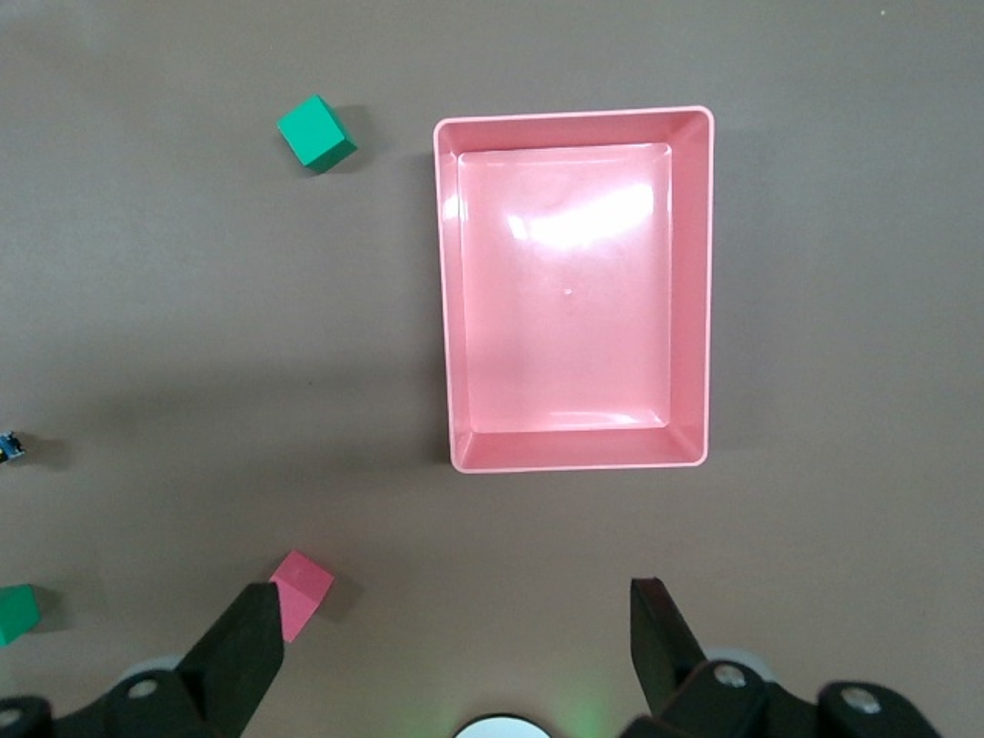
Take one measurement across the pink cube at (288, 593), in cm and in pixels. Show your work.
Actual size: about 5.5 cm
Opposite edges: (273, 582), (314, 612)
Size in the image = sqrt((314 - 273)^2 + (612 - 582)^2) = 51 px
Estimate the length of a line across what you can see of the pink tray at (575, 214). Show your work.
Actual size: about 32.2 cm
Opposite edges: (572, 114), (587, 467)
Size in the image = sqrt((587 - 572)^2 + (467 - 114)^2) = 353 px
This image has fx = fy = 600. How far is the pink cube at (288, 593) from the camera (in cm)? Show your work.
Depth = focal length * actual size / size in the image = 600 * 5.5 / 51 = 64.7 cm
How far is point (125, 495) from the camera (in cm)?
69.1
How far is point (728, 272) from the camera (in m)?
0.62
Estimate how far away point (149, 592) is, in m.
0.71
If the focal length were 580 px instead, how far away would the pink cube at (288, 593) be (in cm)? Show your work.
Depth = focal length * actual size / size in the image = 580 * 5.5 / 51 = 62.5 cm
